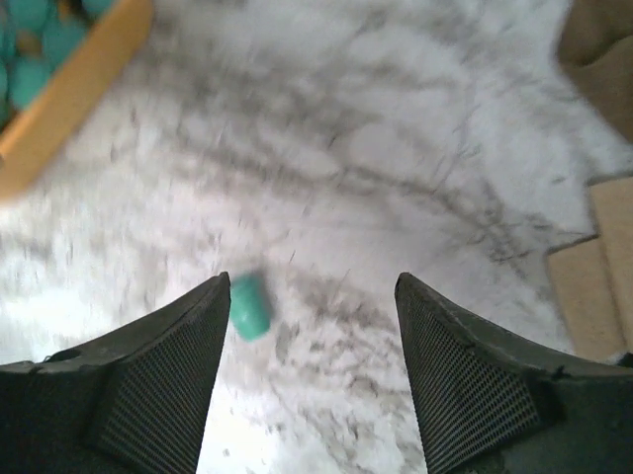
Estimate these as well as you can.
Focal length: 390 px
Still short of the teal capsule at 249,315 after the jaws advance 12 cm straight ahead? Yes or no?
no
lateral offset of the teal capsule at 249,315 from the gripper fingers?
From here, 4.7 cm left.
